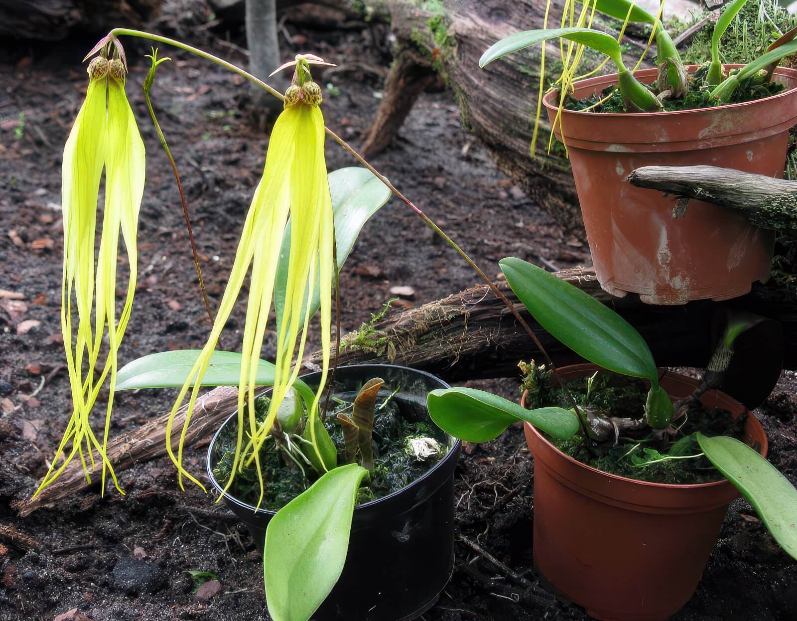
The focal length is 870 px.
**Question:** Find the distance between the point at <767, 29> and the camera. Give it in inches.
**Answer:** I'd estimate 24.3 in.

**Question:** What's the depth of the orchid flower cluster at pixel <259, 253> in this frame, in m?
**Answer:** Maybe 0.356 m.

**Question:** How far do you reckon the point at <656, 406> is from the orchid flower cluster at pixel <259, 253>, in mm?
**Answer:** Straight line: 264 mm.

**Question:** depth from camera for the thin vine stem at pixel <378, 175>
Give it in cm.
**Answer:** It's 43.0 cm away.

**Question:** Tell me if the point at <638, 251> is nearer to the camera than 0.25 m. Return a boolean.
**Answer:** false

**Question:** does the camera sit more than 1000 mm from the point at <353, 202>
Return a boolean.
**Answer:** false

